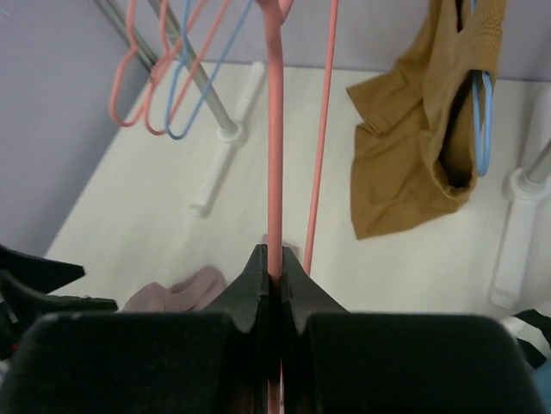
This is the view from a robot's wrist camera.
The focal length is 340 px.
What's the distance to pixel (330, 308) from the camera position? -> It's roughly 8.2cm from the lens.
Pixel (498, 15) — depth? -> The camera is 19.6cm from pixel (498, 15).
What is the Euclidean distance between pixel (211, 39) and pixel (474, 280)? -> It comes to 68.0cm.
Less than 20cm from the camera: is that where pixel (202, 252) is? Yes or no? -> No
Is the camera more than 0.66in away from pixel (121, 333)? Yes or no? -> Yes
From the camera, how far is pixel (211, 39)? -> I'd estimate 72.4cm.
